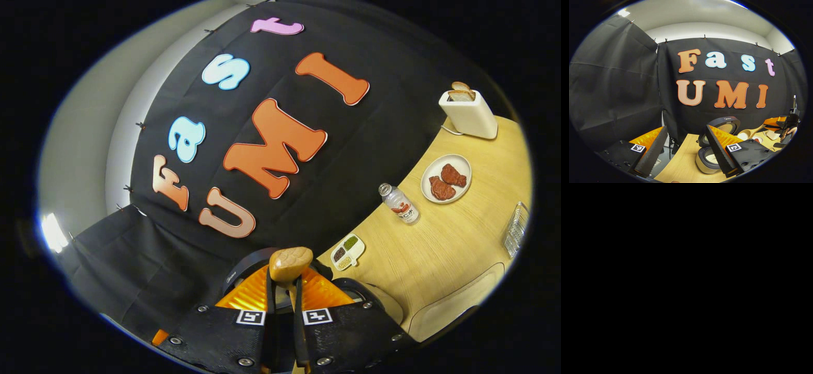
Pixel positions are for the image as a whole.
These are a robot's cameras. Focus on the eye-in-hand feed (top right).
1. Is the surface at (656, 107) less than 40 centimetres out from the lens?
No.
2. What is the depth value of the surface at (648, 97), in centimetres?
75.1 centimetres.
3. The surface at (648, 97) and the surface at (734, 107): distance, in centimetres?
90.7 centimetres.
